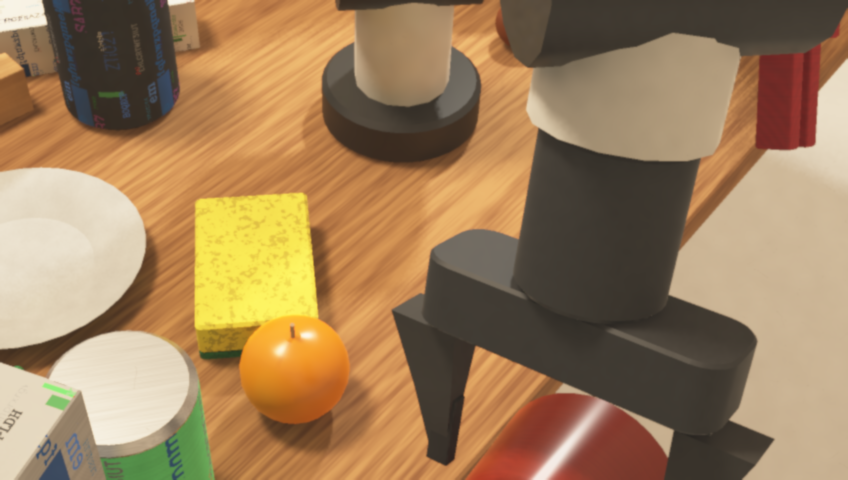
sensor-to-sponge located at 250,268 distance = 71 centimeters
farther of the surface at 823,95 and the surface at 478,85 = the surface at 823,95
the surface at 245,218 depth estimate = 74 centimeters
